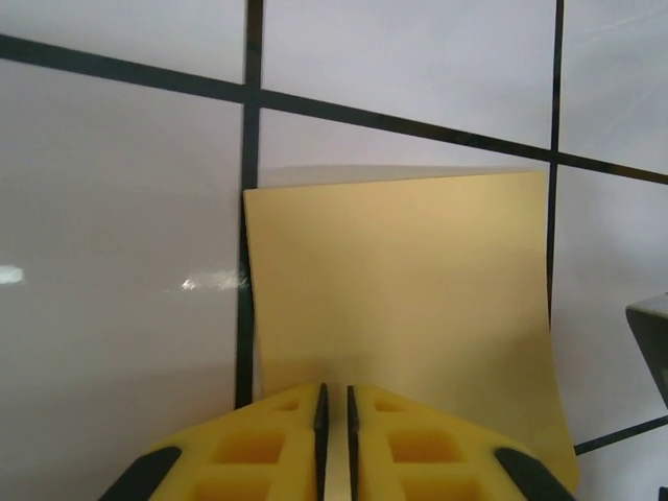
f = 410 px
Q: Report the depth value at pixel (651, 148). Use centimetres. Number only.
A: 16.0
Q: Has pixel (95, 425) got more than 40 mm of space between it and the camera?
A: Yes
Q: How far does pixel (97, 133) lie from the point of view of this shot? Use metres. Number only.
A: 0.073
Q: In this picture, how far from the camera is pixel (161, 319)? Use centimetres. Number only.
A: 7.9
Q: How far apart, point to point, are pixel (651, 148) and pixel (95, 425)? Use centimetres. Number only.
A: 20.2
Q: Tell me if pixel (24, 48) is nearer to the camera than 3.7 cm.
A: No
